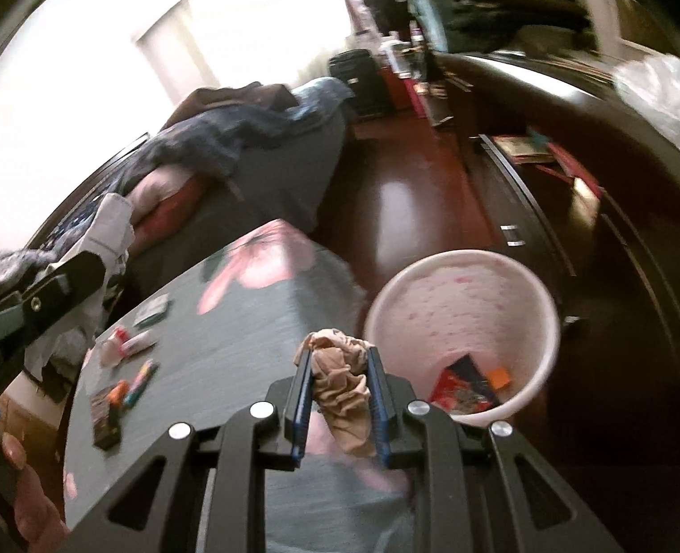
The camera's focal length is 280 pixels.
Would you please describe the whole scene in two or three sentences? A gripper is holding a crumpled item in a cluttered room, near a table covered with a grey cloth with pink flowers. Several small items lie on the table, and an open bin stands beside it. A bed piled with bedding, a reddish-brown floor and dark wooden furniture with an open drawer can be seen beyond.
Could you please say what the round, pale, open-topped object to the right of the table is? It is a bin with a few discarded items inside.
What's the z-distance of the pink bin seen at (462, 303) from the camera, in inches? 16 inches
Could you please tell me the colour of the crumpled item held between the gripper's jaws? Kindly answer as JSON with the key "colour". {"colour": "beige"}
